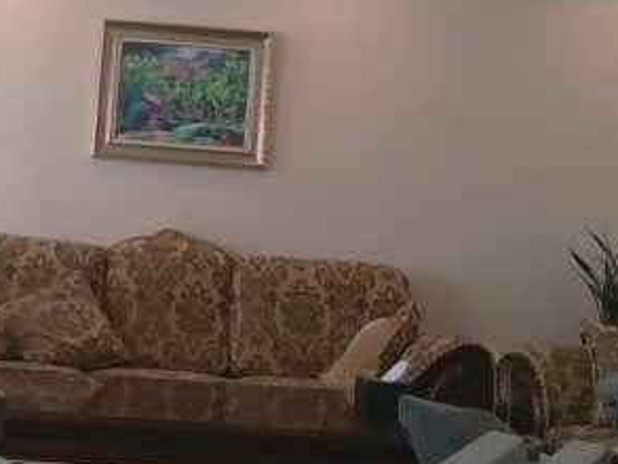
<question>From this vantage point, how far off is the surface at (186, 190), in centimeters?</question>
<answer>377.9 centimeters</answer>
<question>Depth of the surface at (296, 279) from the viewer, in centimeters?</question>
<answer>352.9 centimeters</answer>
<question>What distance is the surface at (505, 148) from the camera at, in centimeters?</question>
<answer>407.2 centimeters</answer>
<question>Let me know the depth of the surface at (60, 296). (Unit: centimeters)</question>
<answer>321.4 centimeters</answer>
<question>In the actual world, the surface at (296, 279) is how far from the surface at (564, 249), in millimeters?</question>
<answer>1345 millimeters</answer>
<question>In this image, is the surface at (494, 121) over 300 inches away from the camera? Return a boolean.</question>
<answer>false</answer>
